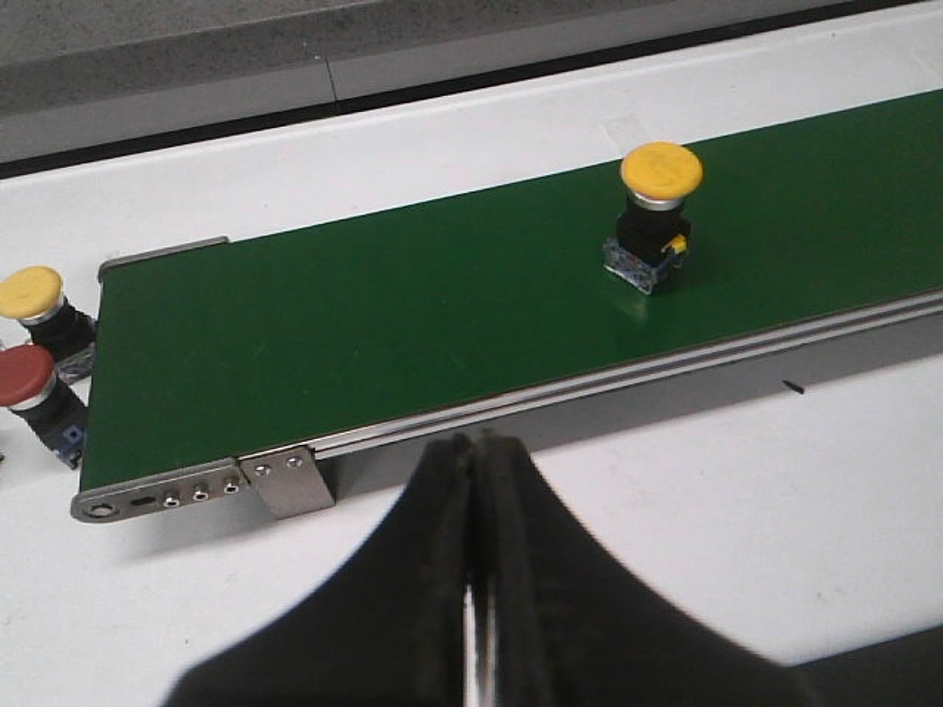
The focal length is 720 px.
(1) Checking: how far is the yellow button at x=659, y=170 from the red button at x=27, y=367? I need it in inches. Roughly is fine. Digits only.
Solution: 13
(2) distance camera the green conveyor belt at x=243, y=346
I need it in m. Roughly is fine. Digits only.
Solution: 0.39
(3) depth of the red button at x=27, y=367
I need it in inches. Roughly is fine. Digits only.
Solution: 15
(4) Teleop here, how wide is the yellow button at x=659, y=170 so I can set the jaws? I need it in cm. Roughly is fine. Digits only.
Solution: 4
